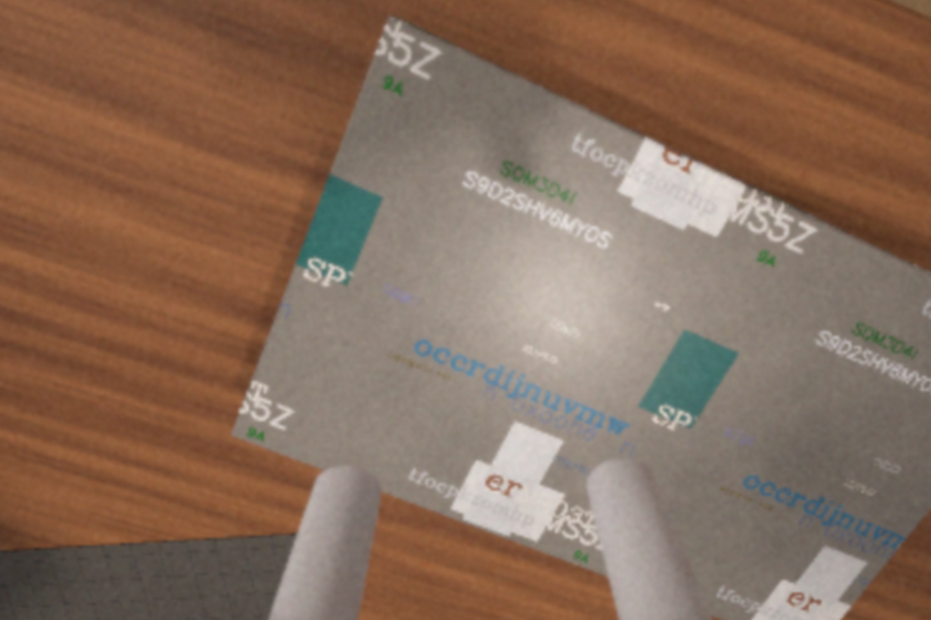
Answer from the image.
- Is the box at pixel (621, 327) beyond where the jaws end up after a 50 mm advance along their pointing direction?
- Yes
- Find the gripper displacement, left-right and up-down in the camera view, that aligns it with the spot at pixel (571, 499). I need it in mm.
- Right 32 mm, down 74 mm
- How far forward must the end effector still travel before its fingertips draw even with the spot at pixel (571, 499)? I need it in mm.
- 98 mm
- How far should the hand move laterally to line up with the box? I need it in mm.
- Right 44 mm
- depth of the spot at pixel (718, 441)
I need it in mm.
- 241 mm
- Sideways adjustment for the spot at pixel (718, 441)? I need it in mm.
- Right 79 mm
